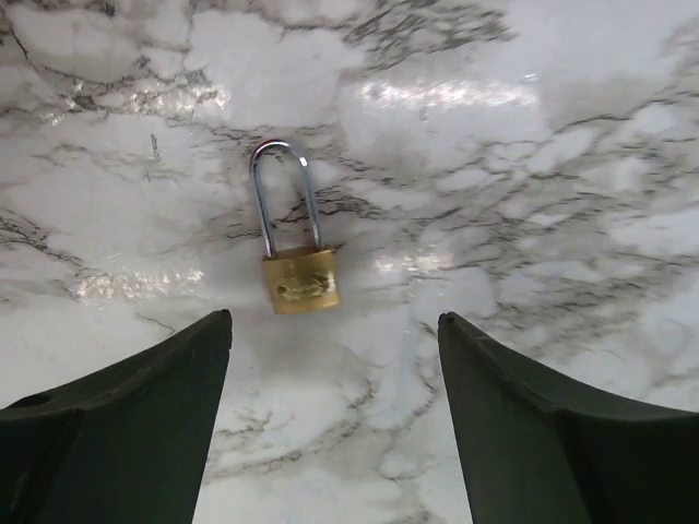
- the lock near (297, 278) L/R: left
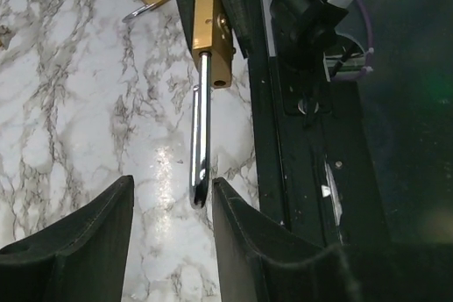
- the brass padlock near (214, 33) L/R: right
